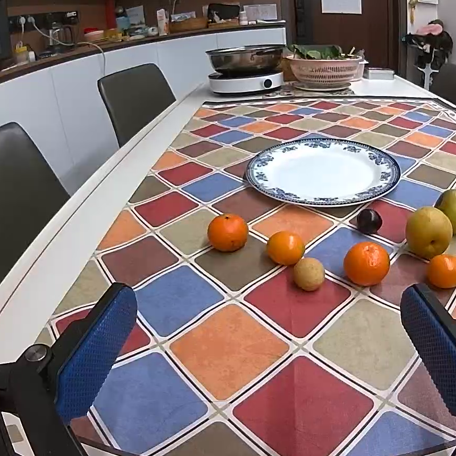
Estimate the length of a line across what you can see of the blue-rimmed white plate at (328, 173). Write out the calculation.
True size: about 21.7 cm
Edges: (246, 168), (400, 175)
Apparent size = sqrt((400 - 246)^2 + (175 - 168)^2) = 154 px
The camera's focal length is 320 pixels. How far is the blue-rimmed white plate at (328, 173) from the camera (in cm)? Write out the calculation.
Depth = focal length * true size / apparent size = 320 * 21.7 / 154 = 45.1 cm
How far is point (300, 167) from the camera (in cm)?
47.5
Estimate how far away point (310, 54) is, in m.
1.031
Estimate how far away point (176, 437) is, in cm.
15.4
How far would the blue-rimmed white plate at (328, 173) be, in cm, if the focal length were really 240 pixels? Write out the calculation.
Depth = focal length * true size / apparent size = 240 * 21.7 / 154 = 33.8 cm
